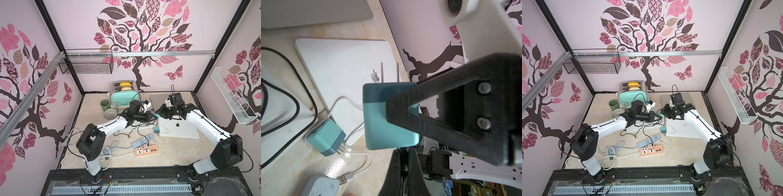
### Is the spot at column 292, row 183 farther from the camera than the bench near column 326, row 162, or is it the other way around?
the bench near column 326, row 162

### the camera and the spot at column 291, row 154 more than 40 cm apart?
no

### Compute the depth of the spot at column 400, row 157 in camera coordinates.
roughly 8.5 cm

### Length of the straight line joining the bench near column 326, row 162 and the spot at column 291, row 154?
roughly 5.5 cm

### Relative to the camera, is the spot at column 291, row 29 nearer than the spot at column 396, row 84?
no

### Looking at this photo, what's the depth of the spot at column 354, row 83?
roughly 28.2 cm

### depth from camera for the spot at column 418, row 66
roughly 59.9 cm

